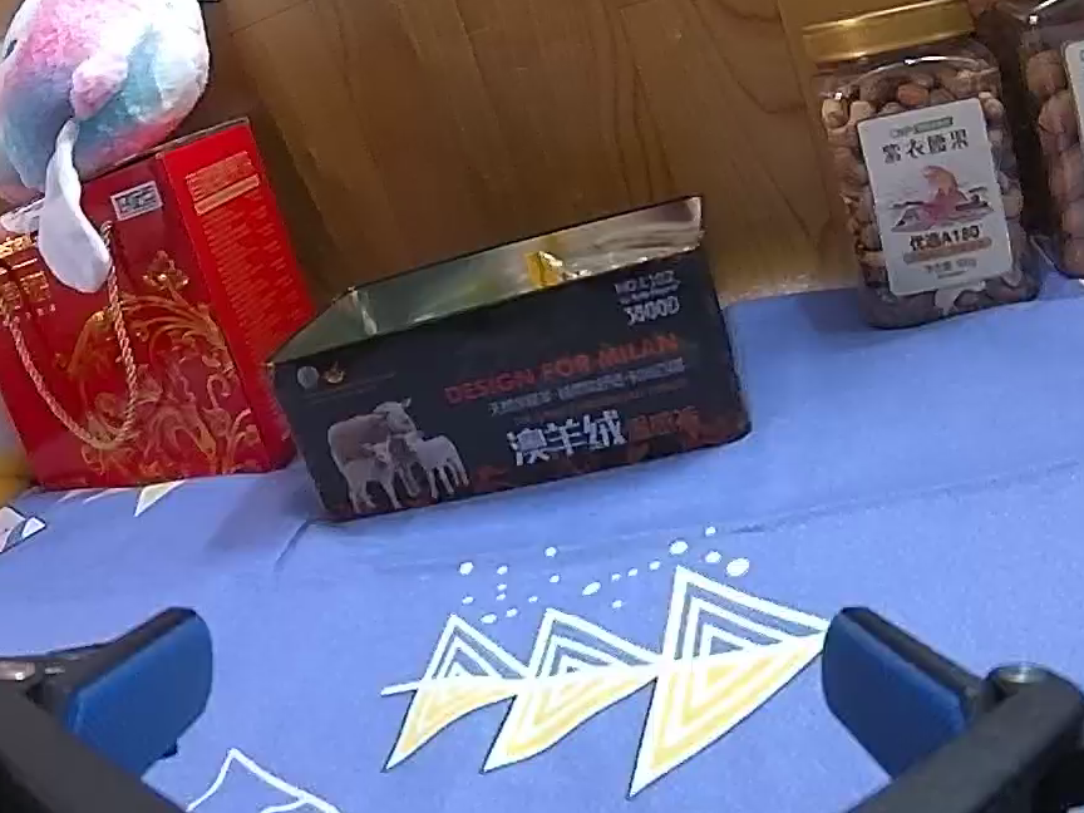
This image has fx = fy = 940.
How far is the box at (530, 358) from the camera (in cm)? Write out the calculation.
Physical size ≈ 20.0 cm
Endpoints: (286, 413), (721, 316)
Size in the image = √((721 - 286)² + (413 - 316)²) = 446 px
Depth = focal length × physical size / size in the image = 940 × 20.0 / 446 = 42.2 cm
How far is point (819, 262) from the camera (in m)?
0.543
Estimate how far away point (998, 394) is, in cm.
34.1
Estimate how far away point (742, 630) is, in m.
0.276
